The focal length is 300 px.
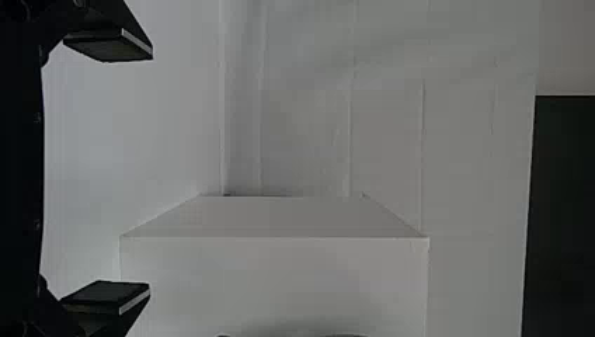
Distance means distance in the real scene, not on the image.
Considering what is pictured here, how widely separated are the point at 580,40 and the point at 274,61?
40.18 inches

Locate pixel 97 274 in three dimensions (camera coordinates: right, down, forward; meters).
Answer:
(-0.233, 0.122, 0.352)

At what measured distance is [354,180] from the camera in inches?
38.05

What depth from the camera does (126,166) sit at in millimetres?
413

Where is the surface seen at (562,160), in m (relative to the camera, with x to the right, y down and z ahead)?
(0.915, -0.034, 1.035)

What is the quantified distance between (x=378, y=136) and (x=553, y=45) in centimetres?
67.9

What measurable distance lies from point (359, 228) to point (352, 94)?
609 millimetres

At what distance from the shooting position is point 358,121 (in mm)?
954

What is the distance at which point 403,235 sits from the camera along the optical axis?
403mm

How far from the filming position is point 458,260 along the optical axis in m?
0.990

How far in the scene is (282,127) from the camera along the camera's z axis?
0.952 metres

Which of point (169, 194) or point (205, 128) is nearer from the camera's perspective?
point (169, 194)

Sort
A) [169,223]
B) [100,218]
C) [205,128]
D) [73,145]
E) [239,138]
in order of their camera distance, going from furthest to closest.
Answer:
1. [239,138]
2. [205,128]
3. [169,223]
4. [100,218]
5. [73,145]

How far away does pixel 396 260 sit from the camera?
393 mm

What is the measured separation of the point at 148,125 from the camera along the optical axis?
47.3 centimetres

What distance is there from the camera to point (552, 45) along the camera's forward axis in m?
1.004

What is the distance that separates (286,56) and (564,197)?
106.7 cm

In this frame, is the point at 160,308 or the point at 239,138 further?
the point at 239,138

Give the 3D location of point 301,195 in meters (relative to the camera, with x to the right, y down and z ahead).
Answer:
(0.014, 0.081, 0.969)

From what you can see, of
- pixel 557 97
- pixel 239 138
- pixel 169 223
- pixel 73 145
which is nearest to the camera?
pixel 73 145

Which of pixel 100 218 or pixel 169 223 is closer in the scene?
pixel 100 218

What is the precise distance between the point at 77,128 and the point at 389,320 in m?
0.440

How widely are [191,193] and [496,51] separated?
39.42 inches
